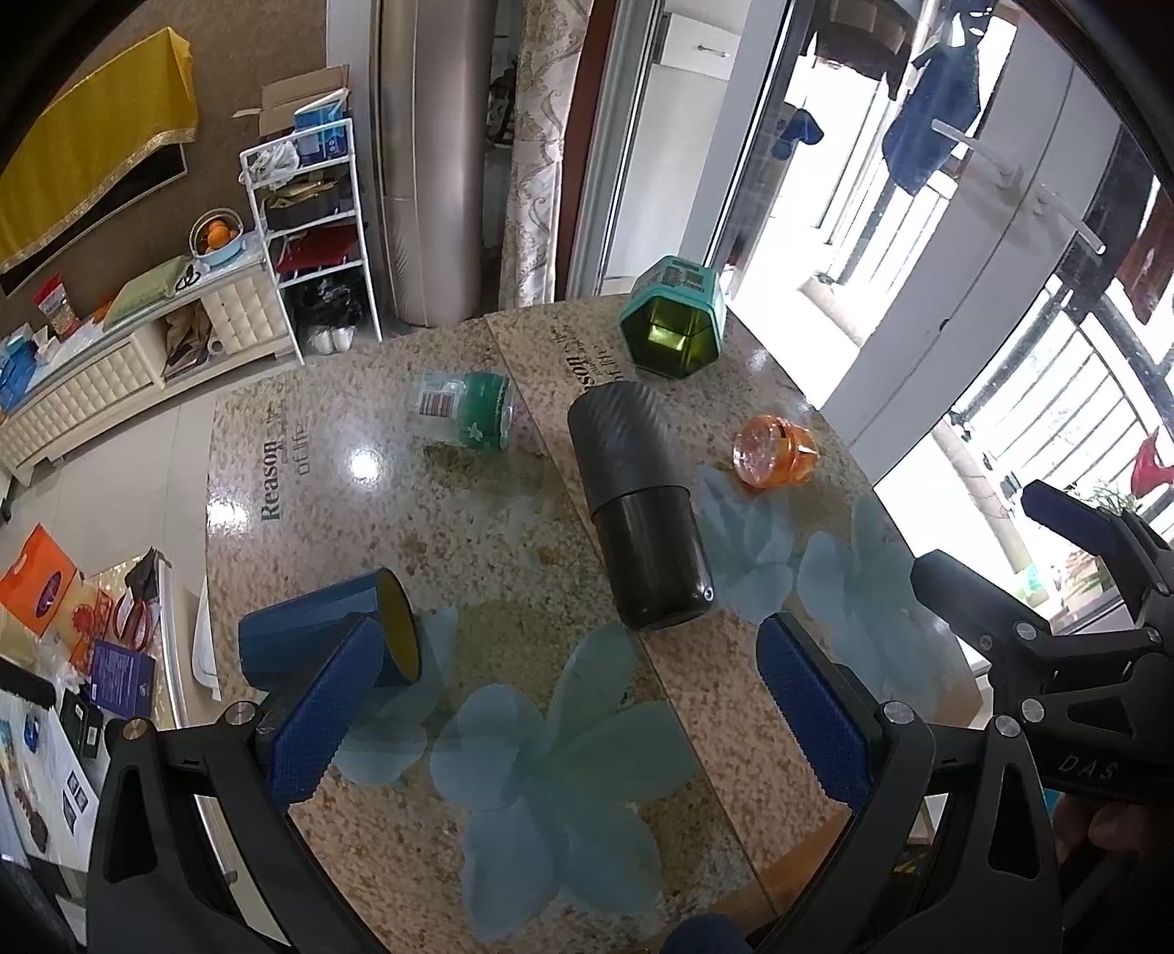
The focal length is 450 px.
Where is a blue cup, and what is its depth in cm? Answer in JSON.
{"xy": [283, 637], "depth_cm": 22.1}
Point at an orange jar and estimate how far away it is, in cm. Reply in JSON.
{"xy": [776, 452], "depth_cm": 35.1}
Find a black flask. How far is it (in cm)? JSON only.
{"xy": [629, 465], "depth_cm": 30.6}
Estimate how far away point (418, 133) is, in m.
0.902
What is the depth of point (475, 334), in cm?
46.1
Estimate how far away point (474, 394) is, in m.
0.334
